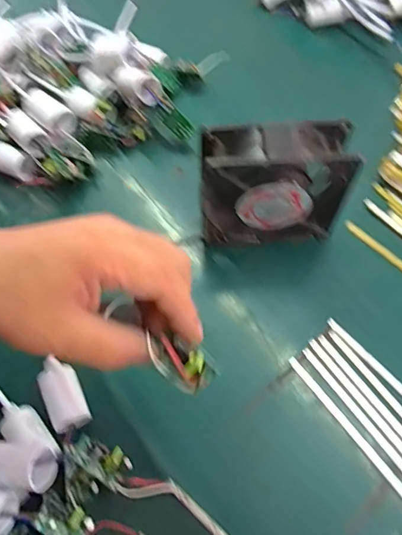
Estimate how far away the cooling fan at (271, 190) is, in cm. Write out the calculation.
Opposite edges: (201, 166), (362, 166)
Real size ≈ 13.6 cm
Size in pixels = 362 - 201 = 161 px
Focal length ≈ 460 px
Depth = focal length * real size / size in pixels = 460 * 13.6 / 161 = 38.9 cm
